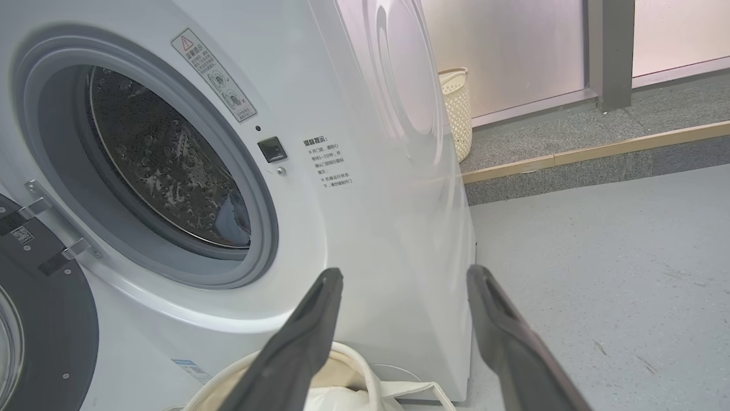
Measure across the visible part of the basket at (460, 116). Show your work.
Physical size: about 26.4 cm
Endpoints: (452, 68), (467, 155)
Apparent size = sqrt((467 - 452)^2 + (155 - 68)^2) = 88 px
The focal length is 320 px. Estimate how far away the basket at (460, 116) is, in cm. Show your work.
Distance from the camera = focal length * physical size / apparent size = 320 * 26.4 / 88 = 96.0 cm
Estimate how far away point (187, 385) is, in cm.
82.5
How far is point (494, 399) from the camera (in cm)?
53.8
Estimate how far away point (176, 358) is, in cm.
66.7
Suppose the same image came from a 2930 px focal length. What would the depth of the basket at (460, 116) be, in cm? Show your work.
Distance from the camera = focal length * physical size / apparent size = 2930 * 26.4 / 88 = 879.0 cm
